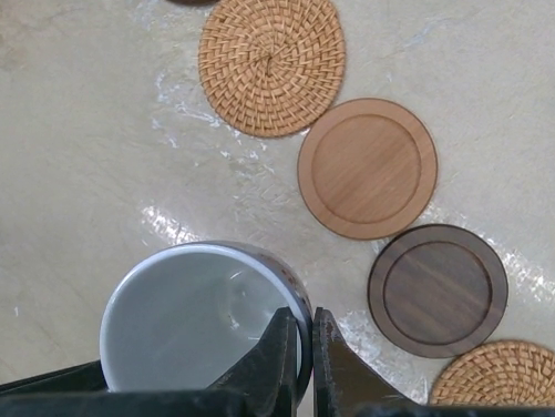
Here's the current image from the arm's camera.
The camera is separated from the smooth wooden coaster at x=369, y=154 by 27.9 cm.
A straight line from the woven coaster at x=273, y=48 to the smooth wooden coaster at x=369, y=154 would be 9.2 cm long.
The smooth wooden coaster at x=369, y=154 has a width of 8.8 cm.
